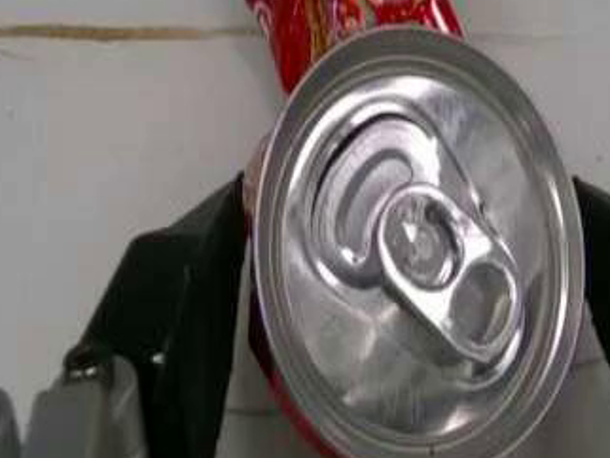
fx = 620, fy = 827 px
**Question:** distance between the spot at <432, 239> and the spot at <349, 281>, in inches?
**Answer:** 0.7 inches

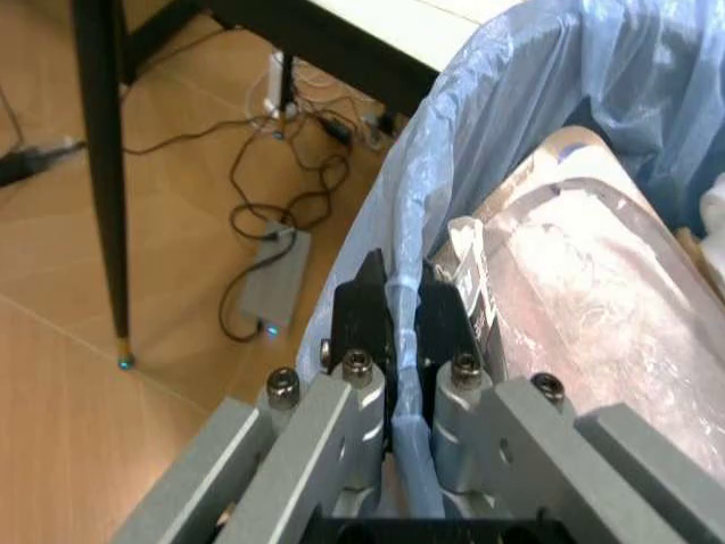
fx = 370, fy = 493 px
**Question:** distance between the spot at <254, 182> and the puffy light-blue bag seen at <546, 101>?
[A] 44.8 inches [B] 83.3 inches
**Answer:** A

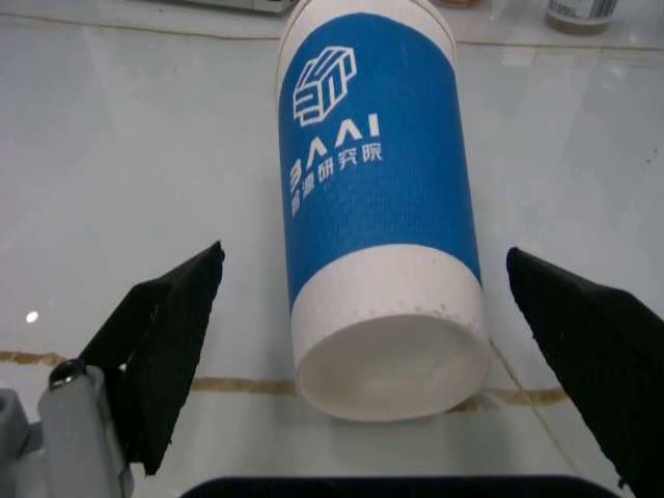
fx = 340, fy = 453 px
**Question:** distance between the spot at <388, 232> and the cup seen at <379, 197>, in inches?
**Answer:** 0.3 inches

